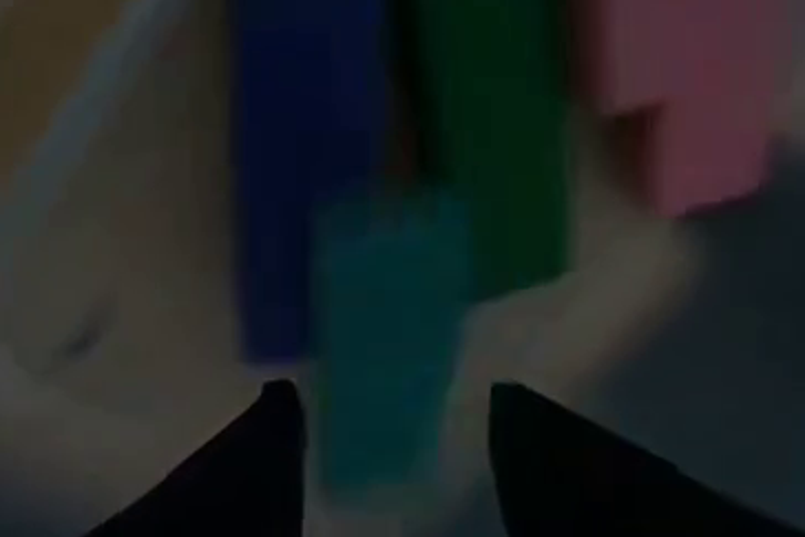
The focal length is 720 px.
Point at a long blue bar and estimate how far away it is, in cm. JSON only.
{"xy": [299, 149], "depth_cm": 12.4}
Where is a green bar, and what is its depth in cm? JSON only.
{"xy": [487, 82], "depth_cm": 12.1}
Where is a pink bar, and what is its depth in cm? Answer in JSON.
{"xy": [686, 38], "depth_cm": 11.8}
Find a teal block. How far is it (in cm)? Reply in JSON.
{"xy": [390, 337], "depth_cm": 12.8}
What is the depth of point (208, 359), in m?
0.15
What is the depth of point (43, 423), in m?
0.16
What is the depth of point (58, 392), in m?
0.15
